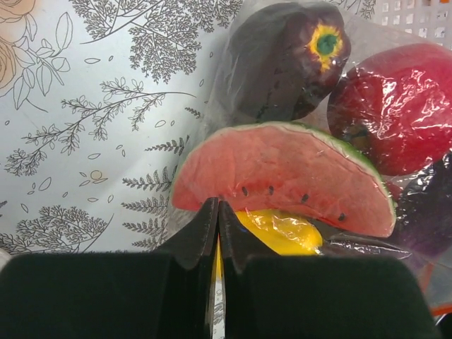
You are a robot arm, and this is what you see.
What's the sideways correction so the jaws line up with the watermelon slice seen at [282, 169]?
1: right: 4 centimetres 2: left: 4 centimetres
1
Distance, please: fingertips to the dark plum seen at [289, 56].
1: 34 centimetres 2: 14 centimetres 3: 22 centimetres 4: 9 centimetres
4
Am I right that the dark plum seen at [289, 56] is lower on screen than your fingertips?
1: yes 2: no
2
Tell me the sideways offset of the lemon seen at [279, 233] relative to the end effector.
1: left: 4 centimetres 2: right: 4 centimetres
2
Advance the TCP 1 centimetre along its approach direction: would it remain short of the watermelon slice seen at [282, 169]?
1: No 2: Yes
2
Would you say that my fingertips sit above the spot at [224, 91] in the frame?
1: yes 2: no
2
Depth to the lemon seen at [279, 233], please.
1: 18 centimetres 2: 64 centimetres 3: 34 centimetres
1
